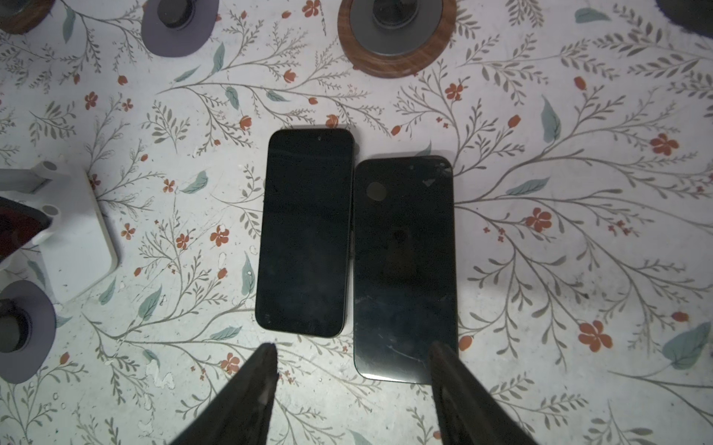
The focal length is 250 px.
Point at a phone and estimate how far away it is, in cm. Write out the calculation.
Pixel: (300, 297)
Edges: (262, 227), (349, 234)
Size in pixels = √((349 − 262)² + (234 − 227)²) = 87 px
Physical size ≈ 6.9 cm
Depth = focal length × physical size ÷ size in pixels = 250 × 6.9 ÷ 87 = 19.8 cm
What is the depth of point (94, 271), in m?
0.217
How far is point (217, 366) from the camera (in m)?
0.199
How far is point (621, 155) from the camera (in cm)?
16.8
